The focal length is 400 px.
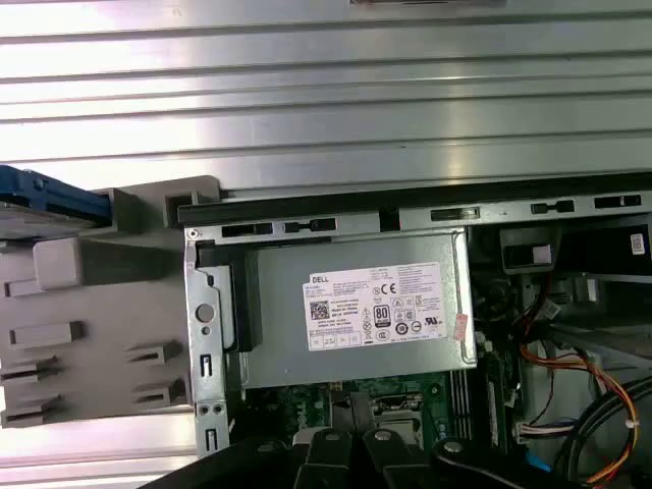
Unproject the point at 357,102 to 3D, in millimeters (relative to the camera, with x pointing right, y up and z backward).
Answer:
(29, 142, -388)

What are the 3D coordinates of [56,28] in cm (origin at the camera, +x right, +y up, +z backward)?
(-26.0, 21.3, -38.3)

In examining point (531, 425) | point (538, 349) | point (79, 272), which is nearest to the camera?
point (79, 272)

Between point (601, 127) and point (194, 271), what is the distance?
1.332 ft

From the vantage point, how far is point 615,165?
38.9 cm

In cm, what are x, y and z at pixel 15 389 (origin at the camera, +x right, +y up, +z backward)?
(-28.4, -12.8, -36.4)

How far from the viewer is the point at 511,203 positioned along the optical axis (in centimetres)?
21.7

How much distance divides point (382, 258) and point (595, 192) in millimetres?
122

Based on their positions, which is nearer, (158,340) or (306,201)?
(306,201)

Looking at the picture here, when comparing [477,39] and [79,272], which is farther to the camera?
[477,39]

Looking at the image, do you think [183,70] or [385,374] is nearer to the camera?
[385,374]

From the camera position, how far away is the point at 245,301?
21.1 cm

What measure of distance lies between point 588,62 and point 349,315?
0.37 m

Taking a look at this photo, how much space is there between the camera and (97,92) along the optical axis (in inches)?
15.07

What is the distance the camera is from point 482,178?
38.8 centimetres

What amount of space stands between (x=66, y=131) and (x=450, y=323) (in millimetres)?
386

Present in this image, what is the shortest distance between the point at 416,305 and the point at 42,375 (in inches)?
13.18

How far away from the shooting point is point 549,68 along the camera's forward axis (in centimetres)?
39.2

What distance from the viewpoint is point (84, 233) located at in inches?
13.52

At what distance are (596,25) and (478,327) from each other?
0.32 meters

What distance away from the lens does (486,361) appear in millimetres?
348

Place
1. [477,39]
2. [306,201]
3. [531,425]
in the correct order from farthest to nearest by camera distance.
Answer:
[477,39] > [531,425] > [306,201]

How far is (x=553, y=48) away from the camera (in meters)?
0.39
